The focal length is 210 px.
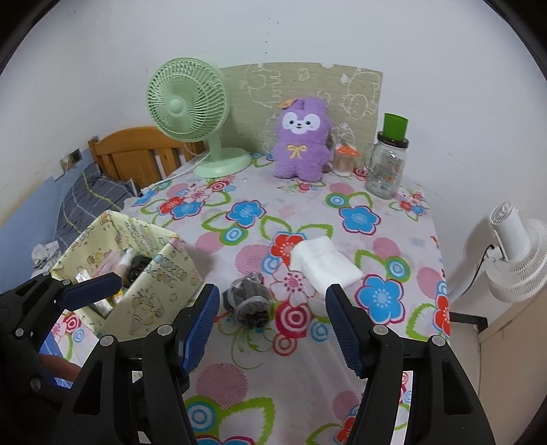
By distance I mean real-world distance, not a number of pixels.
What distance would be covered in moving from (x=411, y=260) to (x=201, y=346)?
0.347 metres

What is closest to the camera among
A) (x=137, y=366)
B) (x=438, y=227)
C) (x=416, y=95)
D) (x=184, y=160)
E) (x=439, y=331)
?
(x=137, y=366)

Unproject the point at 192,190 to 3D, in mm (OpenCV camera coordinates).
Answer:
(-195, -108, 487)

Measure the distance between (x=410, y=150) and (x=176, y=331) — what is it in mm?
617

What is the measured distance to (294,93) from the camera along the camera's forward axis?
0.472 m

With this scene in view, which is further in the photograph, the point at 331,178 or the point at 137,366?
the point at 331,178

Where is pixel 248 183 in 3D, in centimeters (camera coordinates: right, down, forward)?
(-5.7, -12.3, 49.4)

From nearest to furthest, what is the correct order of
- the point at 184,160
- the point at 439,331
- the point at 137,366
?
the point at 137,366, the point at 439,331, the point at 184,160

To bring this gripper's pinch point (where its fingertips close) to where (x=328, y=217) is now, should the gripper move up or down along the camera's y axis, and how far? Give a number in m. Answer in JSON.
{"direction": "up", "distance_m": 0.069}

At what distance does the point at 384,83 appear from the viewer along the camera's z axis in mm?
361

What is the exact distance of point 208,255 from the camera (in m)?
0.333

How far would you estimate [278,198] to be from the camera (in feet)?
1.445

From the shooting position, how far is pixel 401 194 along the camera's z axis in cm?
44.3

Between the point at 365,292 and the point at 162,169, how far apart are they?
37.26 inches

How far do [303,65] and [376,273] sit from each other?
510 millimetres

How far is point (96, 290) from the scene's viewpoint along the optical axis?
0.112 meters

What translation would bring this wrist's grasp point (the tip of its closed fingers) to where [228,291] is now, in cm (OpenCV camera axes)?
(-5.5, 3.3, 12.0)

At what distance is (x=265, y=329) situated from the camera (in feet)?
0.791

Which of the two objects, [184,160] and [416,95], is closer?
[416,95]

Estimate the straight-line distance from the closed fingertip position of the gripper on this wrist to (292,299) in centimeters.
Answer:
15.1

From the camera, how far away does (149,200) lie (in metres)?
0.476

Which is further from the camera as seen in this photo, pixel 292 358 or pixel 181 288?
pixel 181 288

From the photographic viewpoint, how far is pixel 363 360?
2.52 inches

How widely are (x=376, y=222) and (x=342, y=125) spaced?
0.955 ft

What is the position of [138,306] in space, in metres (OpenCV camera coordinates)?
(-0.140, 0.076, 0.180)

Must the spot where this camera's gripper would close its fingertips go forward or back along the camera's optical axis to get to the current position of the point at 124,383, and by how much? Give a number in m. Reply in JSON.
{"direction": "back", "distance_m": 0.078}

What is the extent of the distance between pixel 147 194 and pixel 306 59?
1.818ft
